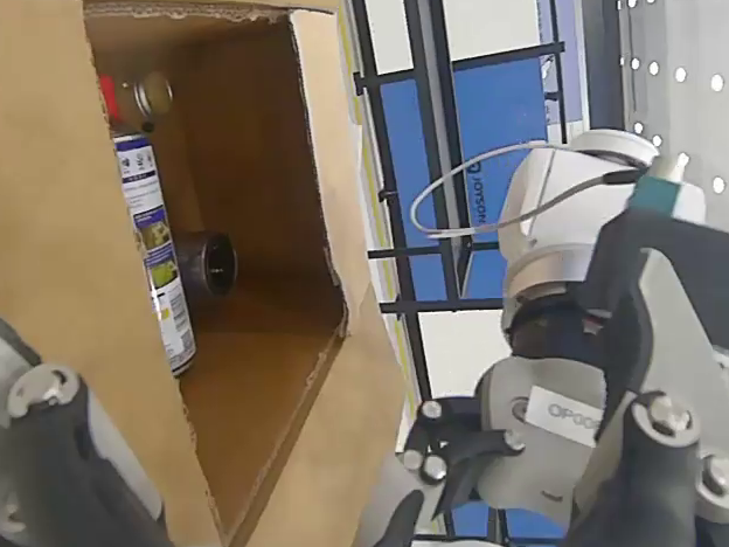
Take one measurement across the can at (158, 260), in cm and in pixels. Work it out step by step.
Actual size ≈ 15.4 cm
Endpoints: (130, 133), (183, 370)
Size in pixels = √((183 − 130)² + (370 − 133)²) = 243 px
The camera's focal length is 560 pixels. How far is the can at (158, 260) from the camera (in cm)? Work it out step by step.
Distance from the camera = focal length × actual size ÷ size in pixels = 560 × 15.4 ÷ 243 = 35.5 cm
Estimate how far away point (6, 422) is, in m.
0.079
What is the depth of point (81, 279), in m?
0.163
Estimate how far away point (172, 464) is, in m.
0.199
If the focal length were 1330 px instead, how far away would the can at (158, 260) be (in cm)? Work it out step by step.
Distance from the camera = focal length × actual size ÷ size in pixels = 1330 × 15.4 ÷ 243 = 84.3 cm
